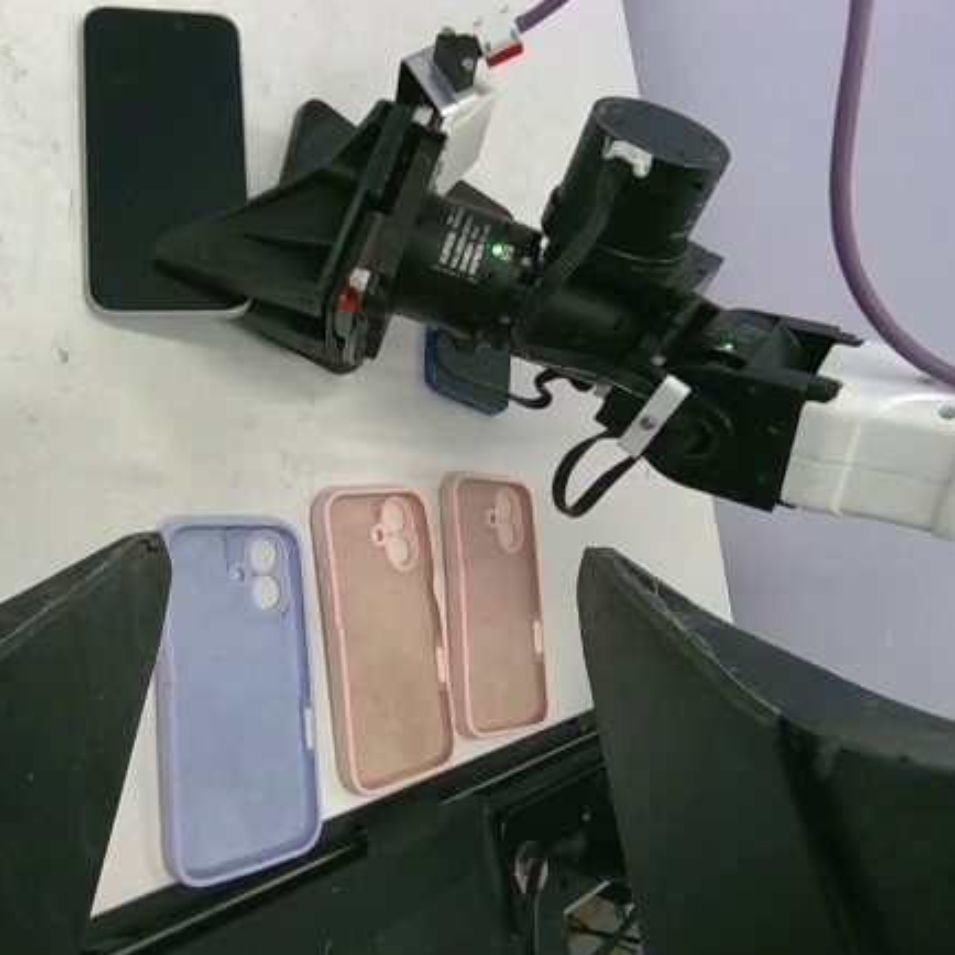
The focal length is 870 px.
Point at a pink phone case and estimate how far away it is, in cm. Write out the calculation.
Location: (386, 641)
Edges: (368, 490), (399, 783)
Apparent size = √((399 − 368)² + (783 − 490)²) = 295 px
True size ≈ 15.1 cm
Depth = focal length × true size / apparent size = 870 × 15.1 / 295 = 44.5 cm
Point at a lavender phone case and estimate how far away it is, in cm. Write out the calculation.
Location: (238, 773)
Edges: (230, 518), (242, 874)
Apparent size = √((242 − 230)² + (874 − 518)²) = 356 px
True size ≈ 15.3 cm
Depth = focal length × true size / apparent size = 870 × 15.3 / 356 = 37.4 cm
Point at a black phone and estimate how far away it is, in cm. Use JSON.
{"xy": [161, 69], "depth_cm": 40.9}
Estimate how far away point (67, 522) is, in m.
0.35
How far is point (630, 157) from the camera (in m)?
0.32
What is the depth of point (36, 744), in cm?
9.9
